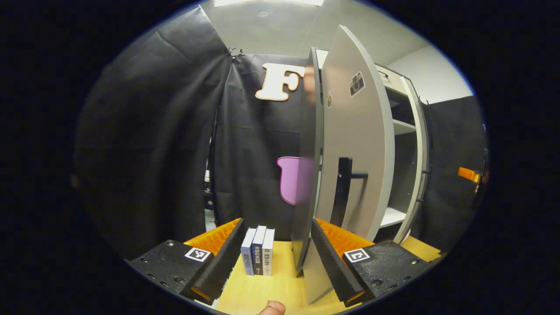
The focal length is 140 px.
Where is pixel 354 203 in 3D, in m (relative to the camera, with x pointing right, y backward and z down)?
(0.106, -0.167, 0.069)

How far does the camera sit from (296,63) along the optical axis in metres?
0.65

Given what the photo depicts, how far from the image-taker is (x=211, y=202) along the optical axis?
0.64 meters

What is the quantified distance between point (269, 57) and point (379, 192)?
3.127ft

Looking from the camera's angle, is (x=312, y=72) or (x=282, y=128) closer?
(x=312, y=72)

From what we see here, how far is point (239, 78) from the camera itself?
0.66 m

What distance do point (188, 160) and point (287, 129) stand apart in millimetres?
488

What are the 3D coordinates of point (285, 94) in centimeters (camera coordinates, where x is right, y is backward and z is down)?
(3.4, -66.0, -38.8)

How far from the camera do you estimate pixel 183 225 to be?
1.538 ft

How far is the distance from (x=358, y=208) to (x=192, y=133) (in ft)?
2.03

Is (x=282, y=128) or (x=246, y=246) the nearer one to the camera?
(x=246, y=246)

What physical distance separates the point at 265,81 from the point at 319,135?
0.55 m

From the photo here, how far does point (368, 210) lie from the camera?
13.0 cm

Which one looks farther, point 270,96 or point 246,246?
point 270,96

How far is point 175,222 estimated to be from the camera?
1.428 feet

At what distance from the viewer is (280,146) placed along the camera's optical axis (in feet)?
2.23

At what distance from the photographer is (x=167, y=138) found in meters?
0.38
